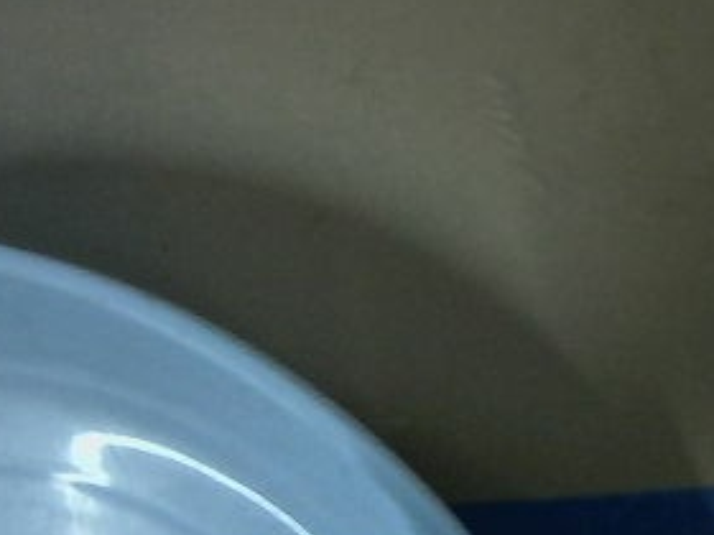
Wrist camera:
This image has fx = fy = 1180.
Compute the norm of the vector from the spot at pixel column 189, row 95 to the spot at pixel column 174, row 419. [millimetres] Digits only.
45

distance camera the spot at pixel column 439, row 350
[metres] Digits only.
0.163

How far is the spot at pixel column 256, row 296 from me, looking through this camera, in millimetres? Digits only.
170

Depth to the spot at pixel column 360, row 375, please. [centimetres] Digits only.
16.7

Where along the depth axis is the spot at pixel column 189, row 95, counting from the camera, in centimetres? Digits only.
16.8

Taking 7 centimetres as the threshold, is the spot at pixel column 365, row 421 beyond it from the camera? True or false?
True.

